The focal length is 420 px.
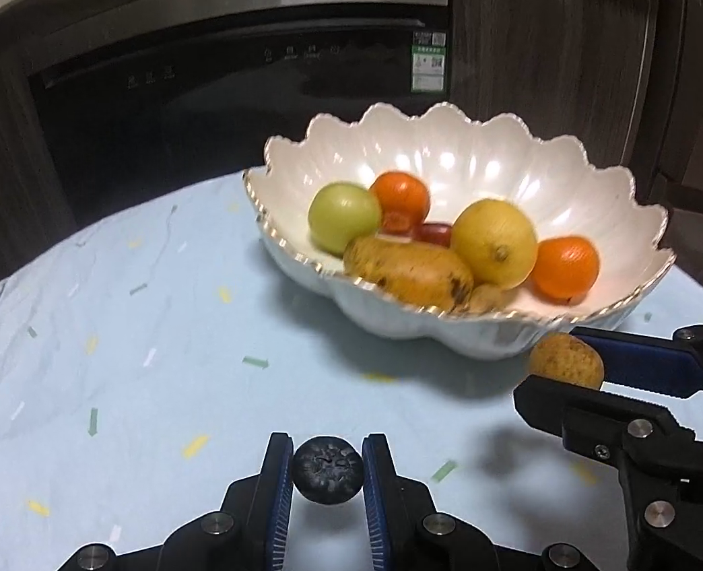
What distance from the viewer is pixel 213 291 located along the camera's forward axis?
0.265 metres

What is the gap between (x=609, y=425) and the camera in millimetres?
91

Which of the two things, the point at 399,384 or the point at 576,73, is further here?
the point at 576,73

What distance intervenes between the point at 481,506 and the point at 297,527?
80 millimetres

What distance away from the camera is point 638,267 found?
211mm

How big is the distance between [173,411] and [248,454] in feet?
0.162

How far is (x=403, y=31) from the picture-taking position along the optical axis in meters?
0.448

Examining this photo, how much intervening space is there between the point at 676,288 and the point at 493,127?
213 mm

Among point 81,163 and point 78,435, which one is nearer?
point 78,435

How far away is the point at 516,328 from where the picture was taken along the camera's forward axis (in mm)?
155

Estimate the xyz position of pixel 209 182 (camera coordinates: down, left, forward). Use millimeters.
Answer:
(-107, 141, 395)

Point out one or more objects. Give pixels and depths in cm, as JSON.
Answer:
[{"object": "scalloped white gold-rimmed bowl", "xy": [588, 180], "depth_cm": 29.6}, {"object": "dark built-in oven", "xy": [231, 106], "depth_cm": 50.0}, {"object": "pale blue confetti-print tablecloth", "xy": [117, 355], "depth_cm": 22.0}]

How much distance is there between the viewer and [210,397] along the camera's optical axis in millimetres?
200

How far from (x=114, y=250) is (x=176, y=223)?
0.195 ft

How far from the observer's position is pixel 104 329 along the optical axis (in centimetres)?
23.7

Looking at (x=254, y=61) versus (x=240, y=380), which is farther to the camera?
(x=254, y=61)

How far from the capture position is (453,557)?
6.3cm

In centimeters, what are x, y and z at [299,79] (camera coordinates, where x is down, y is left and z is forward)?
(-26.8, 6.2, 48.6)
